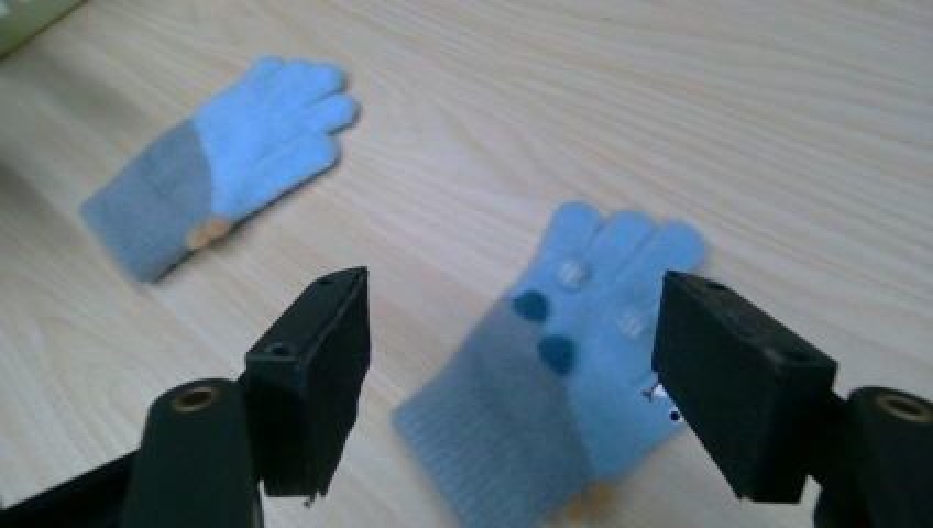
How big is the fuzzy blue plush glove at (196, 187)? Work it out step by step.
True size ≈ 13.4 cm
Opposite edges: (113, 252), (341, 77)
Size in the image = √((341 - 113)² + (252 - 77)²) = 287 px
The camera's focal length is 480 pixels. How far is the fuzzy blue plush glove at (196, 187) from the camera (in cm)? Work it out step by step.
Depth = focal length × true size / size in the image = 480 × 13.4 / 287 = 22.4 cm
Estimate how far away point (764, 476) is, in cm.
6.8
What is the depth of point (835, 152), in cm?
19.8
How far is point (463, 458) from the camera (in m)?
0.15
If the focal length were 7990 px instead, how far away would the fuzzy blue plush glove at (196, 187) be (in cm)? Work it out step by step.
Depth = focal length × true size / size in the image = 7990 × 13.4 / 287 = 373.1 cm
